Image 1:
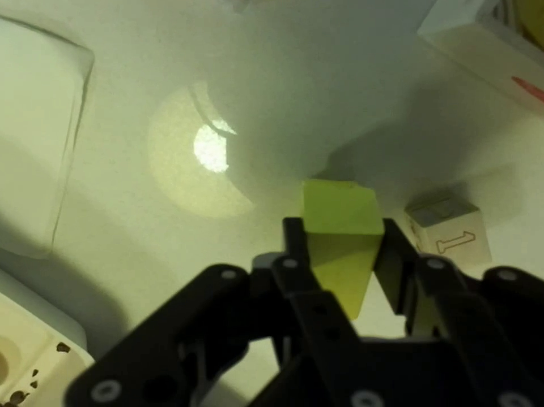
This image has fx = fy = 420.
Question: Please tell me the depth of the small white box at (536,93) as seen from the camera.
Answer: around 18.9 centimeters

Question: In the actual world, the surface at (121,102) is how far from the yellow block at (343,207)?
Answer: around 12.8 centimeters

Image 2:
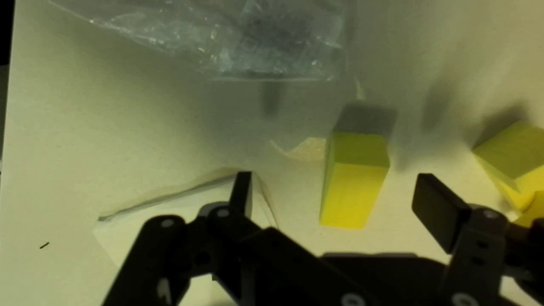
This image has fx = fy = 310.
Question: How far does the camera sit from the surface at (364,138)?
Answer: around 17.8 centimeters

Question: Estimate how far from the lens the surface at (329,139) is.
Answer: around 18.4 centimeters

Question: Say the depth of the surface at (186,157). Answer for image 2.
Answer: around 19.2 centimeters

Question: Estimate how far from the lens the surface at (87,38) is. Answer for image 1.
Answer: around 20.7 centimeters

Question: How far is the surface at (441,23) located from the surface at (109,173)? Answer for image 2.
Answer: around 20.9 centimeters

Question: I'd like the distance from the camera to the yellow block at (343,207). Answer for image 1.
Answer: around 18.2 centimeters

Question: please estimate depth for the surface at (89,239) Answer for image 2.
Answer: around 22.0 centimeters

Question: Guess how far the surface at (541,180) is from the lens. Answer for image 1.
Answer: around 23.5 centimeters

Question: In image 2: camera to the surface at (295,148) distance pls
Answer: around 18.7 centimeters

